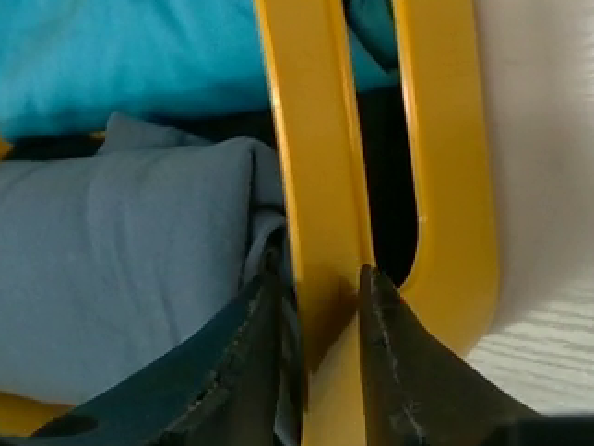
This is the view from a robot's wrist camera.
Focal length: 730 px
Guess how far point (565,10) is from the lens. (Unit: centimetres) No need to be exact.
20
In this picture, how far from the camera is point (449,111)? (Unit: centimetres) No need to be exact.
19
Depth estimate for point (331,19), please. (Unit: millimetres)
143
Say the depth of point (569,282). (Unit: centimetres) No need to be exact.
22
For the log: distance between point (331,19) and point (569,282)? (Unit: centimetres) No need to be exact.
13
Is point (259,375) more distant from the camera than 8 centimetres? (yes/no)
Yes
